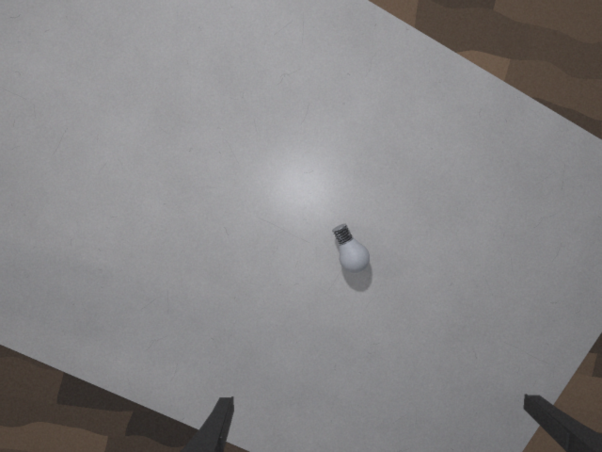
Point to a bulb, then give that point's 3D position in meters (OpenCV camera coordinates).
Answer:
[351, 250], at (0.042, 0.021, 0.313)

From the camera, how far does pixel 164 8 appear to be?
299 mm

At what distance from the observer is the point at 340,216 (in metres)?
0.331

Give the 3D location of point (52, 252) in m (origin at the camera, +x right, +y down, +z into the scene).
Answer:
(-0.216, 0.023, 0.326)

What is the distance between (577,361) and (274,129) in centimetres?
36.2

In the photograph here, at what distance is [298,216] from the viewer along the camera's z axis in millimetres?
330

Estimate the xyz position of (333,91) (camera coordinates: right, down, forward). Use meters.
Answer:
(0.027, -0.112, 0.314)

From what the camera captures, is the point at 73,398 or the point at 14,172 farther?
the point at 73,398

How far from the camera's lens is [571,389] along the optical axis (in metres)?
0.370

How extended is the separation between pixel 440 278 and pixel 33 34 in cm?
39.8

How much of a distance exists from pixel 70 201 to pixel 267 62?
0.204m

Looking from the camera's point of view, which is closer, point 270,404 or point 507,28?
point 507,28

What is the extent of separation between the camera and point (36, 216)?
1.052 ft

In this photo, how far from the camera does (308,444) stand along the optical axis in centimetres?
36.6

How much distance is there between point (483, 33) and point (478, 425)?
0.362 metres

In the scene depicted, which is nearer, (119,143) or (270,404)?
(119,143)

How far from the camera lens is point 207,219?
32.7 cm

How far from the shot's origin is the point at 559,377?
1.198 feet
